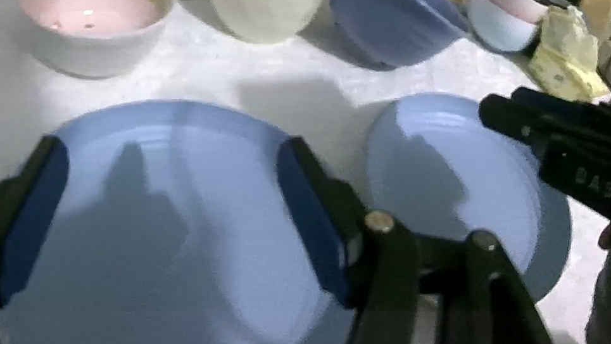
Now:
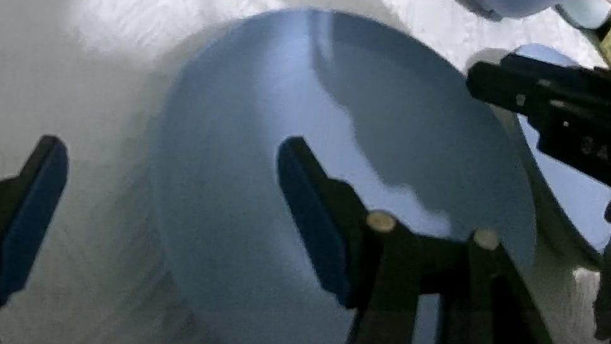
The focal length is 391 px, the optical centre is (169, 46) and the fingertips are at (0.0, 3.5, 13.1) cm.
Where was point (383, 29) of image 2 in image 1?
[222, 111]
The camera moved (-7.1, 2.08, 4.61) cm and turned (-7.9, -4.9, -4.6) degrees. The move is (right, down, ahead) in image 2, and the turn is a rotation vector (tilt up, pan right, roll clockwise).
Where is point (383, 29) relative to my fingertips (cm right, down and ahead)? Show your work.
In image 1: (222, 111)
Lens distortion: too large to triangulate
Depth ≈ 20.4 cm
Right of the camera ≈ 12.5 cm
Down from the camera ≈ -1.0 cm
From the fingertips = (right, down, depth) - fingertips = (12.5, -1.0, 20.4) - (0.0, 3.5, 13.1) = (12.5, -4.5, 7.3) cm
Between the fingers? no
